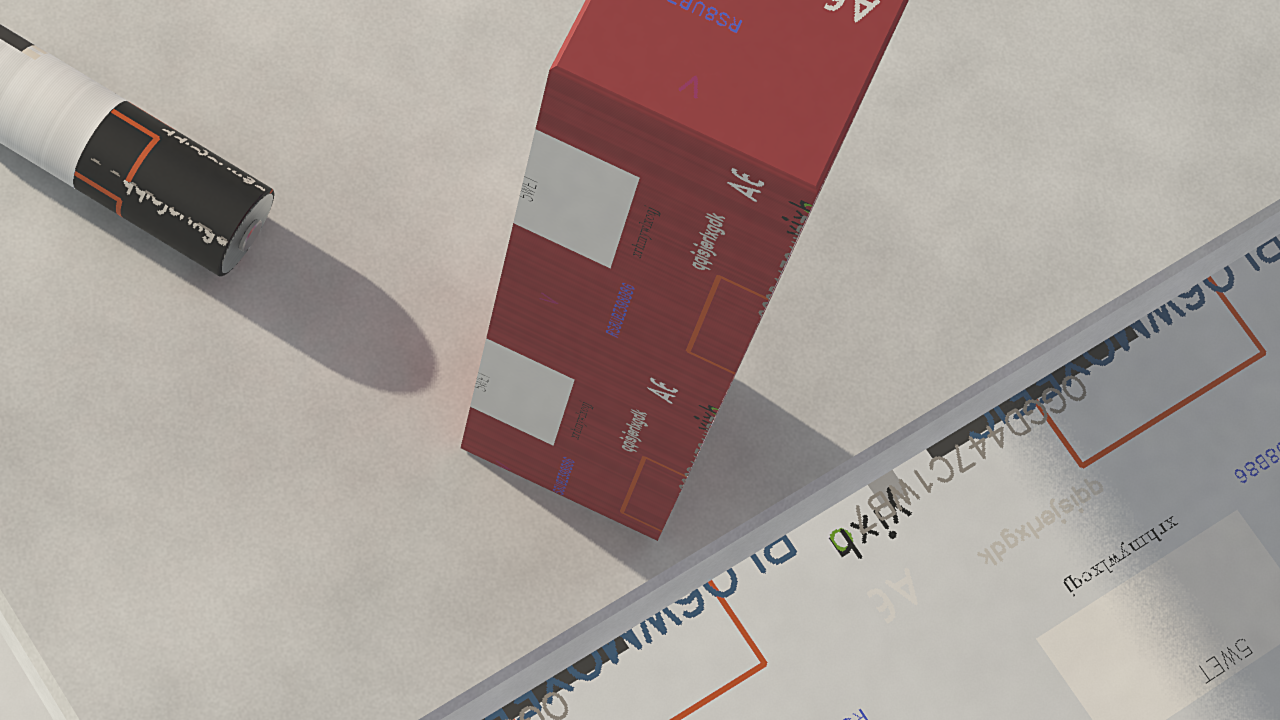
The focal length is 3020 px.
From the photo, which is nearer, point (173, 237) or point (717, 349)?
point (717, 349)

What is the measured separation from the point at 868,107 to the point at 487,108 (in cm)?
8.3

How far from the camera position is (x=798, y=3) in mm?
464

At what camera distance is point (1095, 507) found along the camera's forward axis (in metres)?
1.394

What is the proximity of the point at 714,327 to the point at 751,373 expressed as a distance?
0.399 feet

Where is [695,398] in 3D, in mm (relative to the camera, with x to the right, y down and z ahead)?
(10, 7, 543)

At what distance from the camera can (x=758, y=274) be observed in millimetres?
487

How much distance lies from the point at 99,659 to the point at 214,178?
0.099 metres

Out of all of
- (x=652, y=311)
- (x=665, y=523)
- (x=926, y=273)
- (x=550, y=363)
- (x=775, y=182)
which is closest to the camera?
(x=775, y=182)

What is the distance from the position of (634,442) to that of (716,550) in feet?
0.178

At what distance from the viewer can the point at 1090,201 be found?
0.658m

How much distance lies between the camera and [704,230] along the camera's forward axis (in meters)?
0.481

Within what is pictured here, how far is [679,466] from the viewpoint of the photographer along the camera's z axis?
575mm

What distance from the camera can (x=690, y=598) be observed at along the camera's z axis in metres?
1.353

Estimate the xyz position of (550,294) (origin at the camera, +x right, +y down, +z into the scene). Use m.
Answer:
(-0.016, -0.011, 0.529)

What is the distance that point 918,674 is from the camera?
135.4cm

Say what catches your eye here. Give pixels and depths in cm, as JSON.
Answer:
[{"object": "battery", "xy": [127, 158], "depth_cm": 60.9}]

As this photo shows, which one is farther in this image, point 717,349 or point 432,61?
point 432,61
